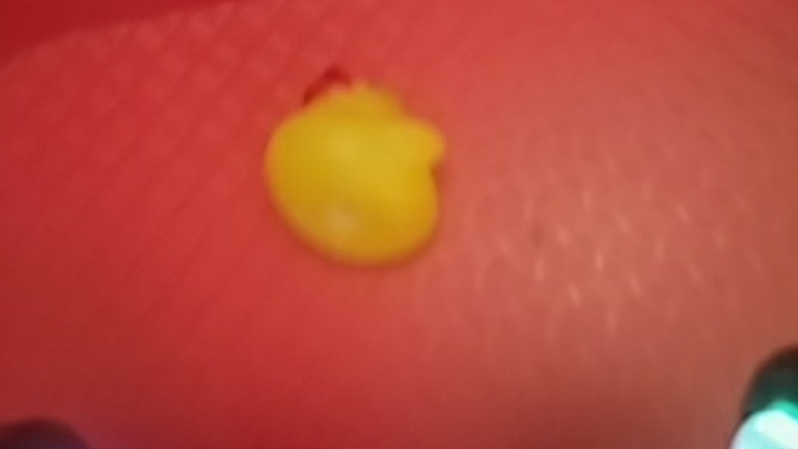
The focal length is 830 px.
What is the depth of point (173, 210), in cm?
16.4
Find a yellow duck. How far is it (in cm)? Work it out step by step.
Pixel: (347, 165)
Edge pixels: (297, 112), (425, 241)
Apparent size = √((425 - 297)² + (241 - 112)²) = 182 px
Actual size ≈ 3.3 cm
Distance from the camera = focal length · actual size / apparent size = 830 · 3.3 / 182 = 15.0 cm
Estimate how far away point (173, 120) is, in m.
0.167
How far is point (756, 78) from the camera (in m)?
0.161
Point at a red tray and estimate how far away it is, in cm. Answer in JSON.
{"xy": [724, 46], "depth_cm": 16.3}
